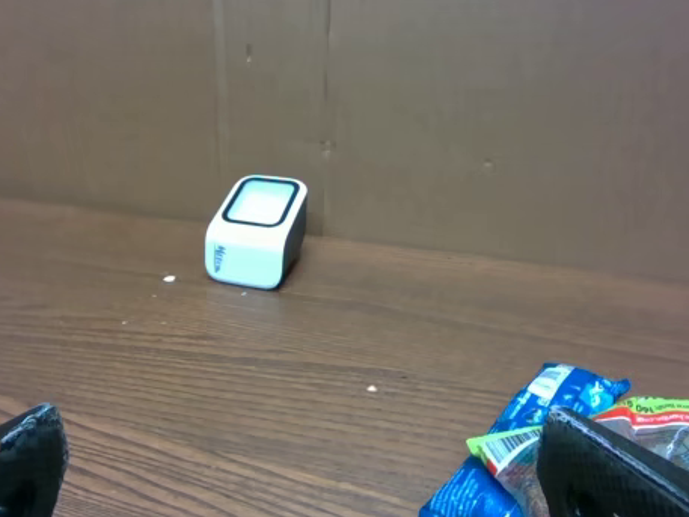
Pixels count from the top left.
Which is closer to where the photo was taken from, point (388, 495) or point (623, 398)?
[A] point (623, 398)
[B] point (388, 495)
B
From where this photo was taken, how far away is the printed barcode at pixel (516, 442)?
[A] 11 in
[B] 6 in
A
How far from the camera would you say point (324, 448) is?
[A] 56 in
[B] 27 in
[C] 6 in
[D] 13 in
D
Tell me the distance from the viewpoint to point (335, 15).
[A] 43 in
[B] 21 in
B
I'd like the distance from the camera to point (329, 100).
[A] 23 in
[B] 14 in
A
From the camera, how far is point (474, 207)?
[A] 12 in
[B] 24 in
B
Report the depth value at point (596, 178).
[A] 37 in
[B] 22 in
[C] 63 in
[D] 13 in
B
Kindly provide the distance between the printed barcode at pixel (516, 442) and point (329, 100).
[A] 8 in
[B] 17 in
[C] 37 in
B
